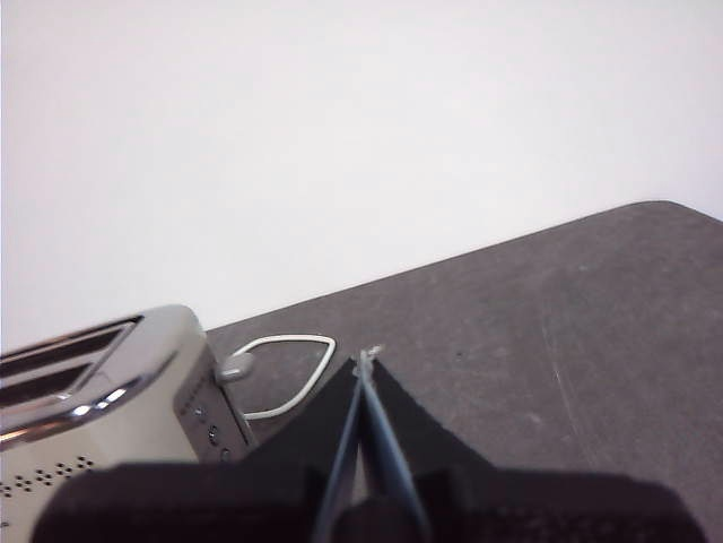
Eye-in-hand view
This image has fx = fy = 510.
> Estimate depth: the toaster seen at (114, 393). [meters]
0.307 m.
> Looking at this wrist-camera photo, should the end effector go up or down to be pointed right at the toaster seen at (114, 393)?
Down.
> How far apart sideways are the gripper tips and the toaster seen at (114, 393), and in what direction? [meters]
Left: 0.153 m.
